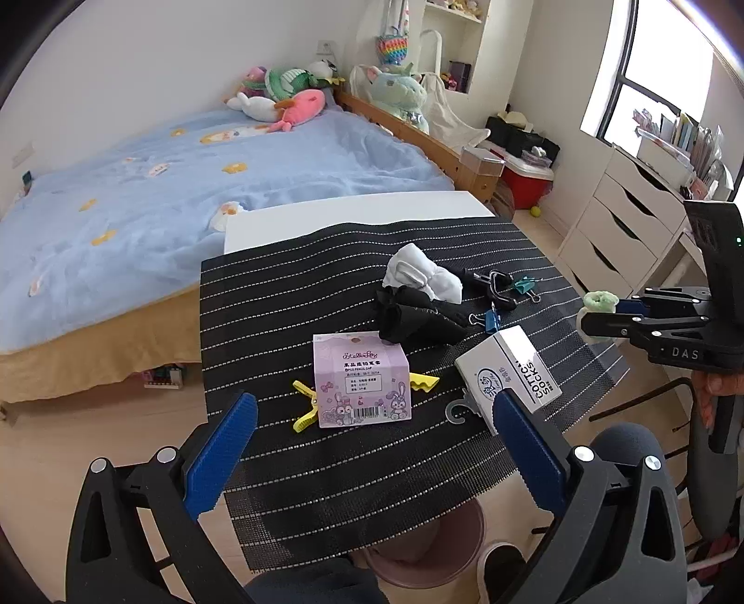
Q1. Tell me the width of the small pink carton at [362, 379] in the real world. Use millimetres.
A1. about 63 millimetres

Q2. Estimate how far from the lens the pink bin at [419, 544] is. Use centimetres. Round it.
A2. about 45 centimetres

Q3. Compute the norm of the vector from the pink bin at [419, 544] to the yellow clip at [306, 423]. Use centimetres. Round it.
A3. about 50 centimetres

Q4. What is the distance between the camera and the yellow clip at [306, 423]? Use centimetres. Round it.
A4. about 18 centimetres

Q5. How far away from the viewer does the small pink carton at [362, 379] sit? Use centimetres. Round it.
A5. about 18 centimetres

